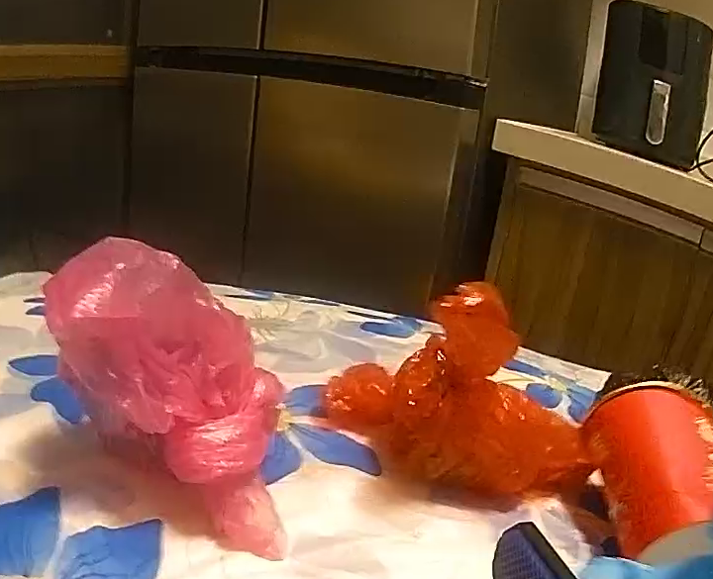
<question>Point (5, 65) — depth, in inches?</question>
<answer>Approx. 36.8 in.</answer>
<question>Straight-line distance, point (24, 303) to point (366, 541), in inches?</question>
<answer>Approx. 12.4 in.</answer>
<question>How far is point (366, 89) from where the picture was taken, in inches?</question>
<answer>Approx. 33.8 in.</answer>
